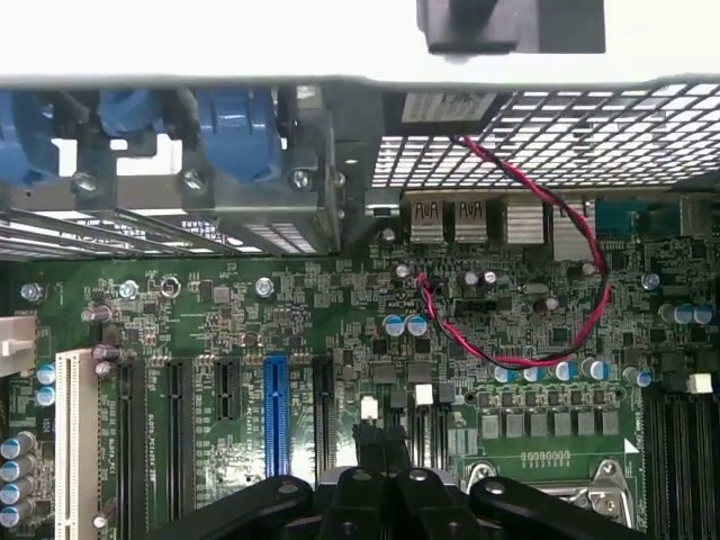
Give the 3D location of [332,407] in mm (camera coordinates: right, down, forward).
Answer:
(-11, 56, 186)

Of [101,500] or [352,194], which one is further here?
[101,500]

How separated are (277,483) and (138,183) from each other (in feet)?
0.233

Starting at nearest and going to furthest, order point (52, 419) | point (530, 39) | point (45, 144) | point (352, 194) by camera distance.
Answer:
point (530, 39) → point (45, 144) → point (352, 194) → point (52, 419)

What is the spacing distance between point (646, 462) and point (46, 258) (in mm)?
271

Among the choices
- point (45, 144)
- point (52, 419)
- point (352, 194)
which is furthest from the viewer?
point (52, 419)

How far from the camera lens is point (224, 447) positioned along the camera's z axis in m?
0.189

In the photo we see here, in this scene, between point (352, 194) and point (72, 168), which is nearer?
point (72, 168)

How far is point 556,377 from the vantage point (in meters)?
0.192

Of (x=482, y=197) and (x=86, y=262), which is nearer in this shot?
(x=482, y=197)

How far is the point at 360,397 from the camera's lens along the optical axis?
0.625 ft

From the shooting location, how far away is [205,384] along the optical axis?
0.190 meters

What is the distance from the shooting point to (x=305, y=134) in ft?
0.270

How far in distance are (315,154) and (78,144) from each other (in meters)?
0.045

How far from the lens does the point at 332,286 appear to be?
19.3 centimetres

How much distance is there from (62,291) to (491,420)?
0.629 ft

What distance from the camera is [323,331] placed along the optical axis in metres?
0.192

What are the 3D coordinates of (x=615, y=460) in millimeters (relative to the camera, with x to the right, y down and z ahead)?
(113, 81, 192)

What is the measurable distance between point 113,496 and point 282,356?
3.65 inches

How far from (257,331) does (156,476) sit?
7.5 cm

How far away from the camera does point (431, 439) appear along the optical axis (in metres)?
0.189

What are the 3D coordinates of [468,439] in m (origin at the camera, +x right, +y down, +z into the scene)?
(0.047, 0.071, 0.191)

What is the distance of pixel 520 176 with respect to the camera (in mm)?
93
